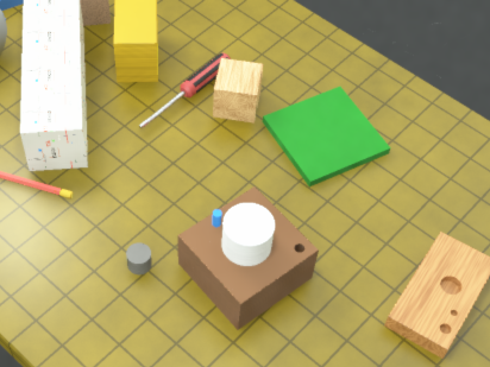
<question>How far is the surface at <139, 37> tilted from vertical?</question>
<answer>87 degrees</answer>
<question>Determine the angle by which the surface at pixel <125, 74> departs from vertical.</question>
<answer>0 degrees</answer>
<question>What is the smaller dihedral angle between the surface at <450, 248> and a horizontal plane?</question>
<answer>0 degrees</answer>
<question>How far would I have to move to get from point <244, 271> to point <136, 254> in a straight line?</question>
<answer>11 centimeters</answer>
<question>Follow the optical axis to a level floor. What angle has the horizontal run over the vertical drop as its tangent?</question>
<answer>37 degrees</answer>
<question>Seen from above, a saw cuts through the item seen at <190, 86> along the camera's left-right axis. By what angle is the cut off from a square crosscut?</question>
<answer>36 degrees</answer>
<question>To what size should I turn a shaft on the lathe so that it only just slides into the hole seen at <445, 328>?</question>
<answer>1 centimeter</answer>
